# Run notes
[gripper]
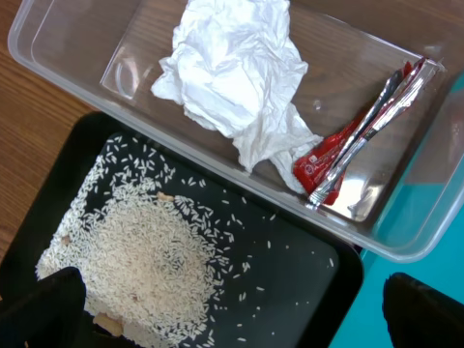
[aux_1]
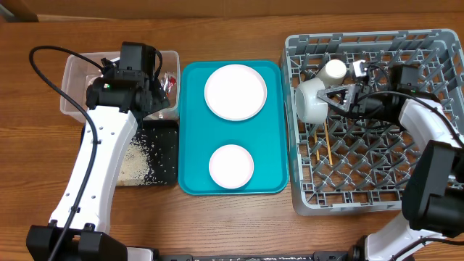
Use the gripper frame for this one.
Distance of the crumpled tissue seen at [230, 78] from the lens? 27 cm.
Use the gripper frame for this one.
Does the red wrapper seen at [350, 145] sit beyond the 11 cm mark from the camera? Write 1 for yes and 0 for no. 1
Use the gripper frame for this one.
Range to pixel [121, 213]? 30 cm.
